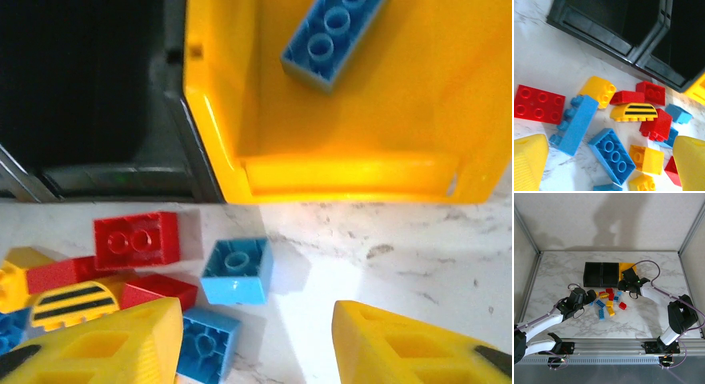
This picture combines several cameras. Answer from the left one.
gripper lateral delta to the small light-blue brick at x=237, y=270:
Left by 0.01 m.
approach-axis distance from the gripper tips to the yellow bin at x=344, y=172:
0.06 m.
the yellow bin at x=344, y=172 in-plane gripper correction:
Right by 0.04 m, up by 0.02 m.
